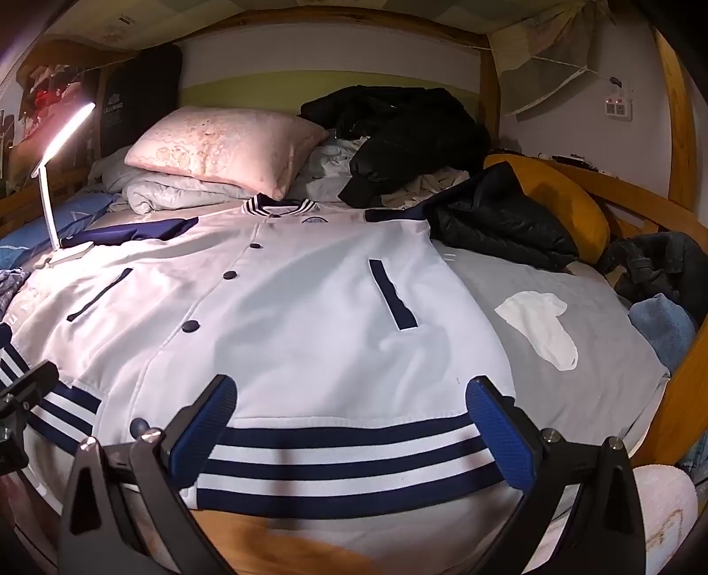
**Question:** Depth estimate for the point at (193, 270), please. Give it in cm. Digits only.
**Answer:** 33

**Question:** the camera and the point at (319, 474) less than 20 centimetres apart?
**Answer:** yes

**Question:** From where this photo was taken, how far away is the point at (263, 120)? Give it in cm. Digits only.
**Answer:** 70

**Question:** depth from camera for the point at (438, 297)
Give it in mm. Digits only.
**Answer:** 265

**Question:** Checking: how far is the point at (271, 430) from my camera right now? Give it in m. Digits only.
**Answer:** 0.15

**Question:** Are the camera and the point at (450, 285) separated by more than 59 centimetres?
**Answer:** no

